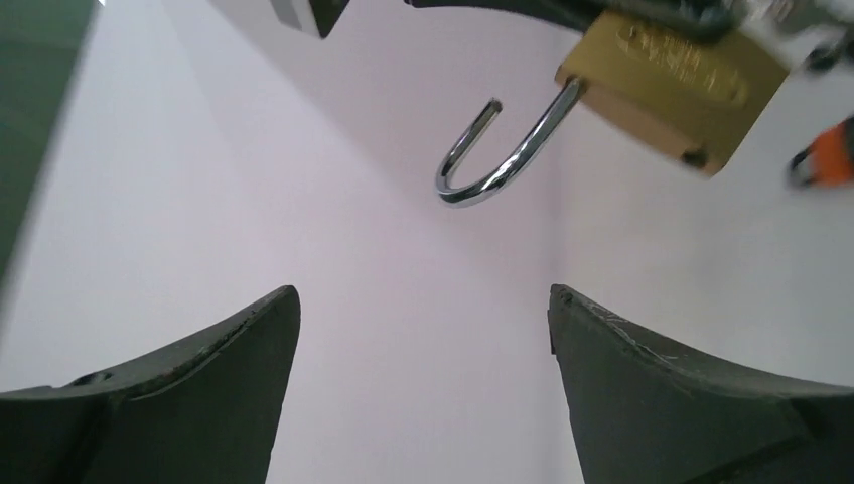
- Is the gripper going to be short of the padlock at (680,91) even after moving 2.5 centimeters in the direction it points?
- Yes.
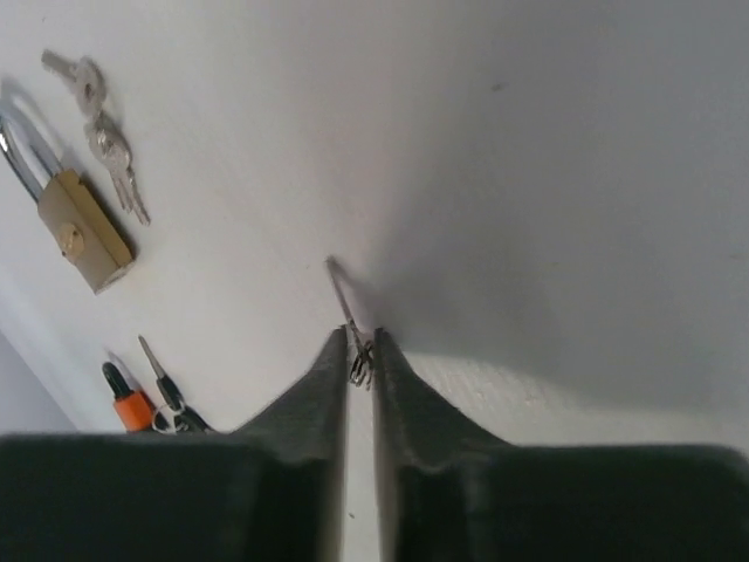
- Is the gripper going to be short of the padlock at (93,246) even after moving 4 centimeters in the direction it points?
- Yes.
